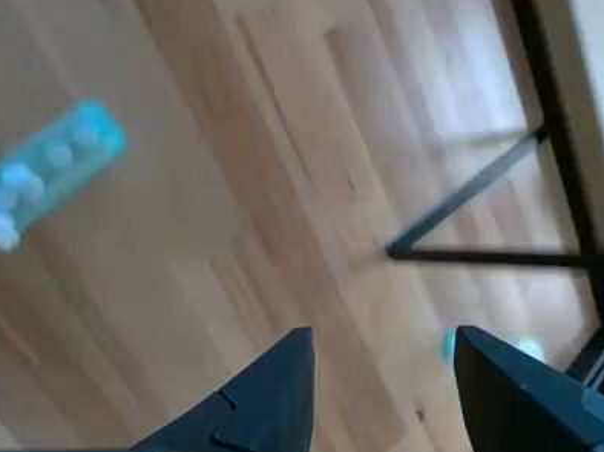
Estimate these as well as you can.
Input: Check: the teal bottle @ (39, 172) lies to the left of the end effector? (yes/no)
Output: yes
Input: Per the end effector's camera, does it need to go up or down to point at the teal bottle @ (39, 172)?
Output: up
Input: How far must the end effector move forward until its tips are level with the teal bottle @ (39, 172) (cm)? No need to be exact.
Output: 10
